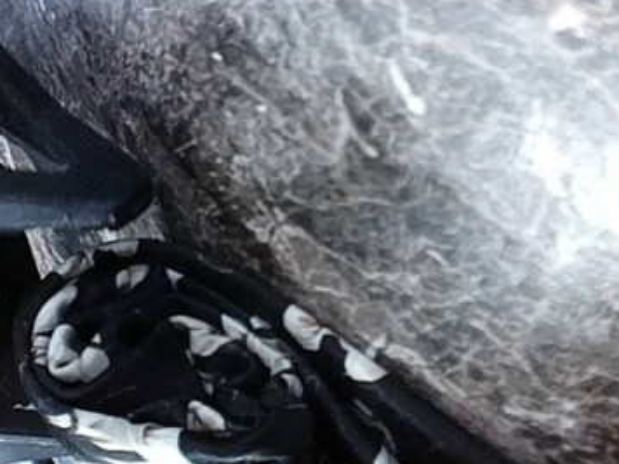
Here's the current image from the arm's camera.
From the lens, pixel (68, 341) is about 3.7 inches away.
The real-world distance between pixel (218, 21) and pixel (221, 419) is approximately 2.3 inches.
Weighing pixel (479, 431) against pixel (261, 265) for camera distance, the nearer is pixel (479, 431).
The camera sees pixel (218, 21) at a depth of 3.2 inches.
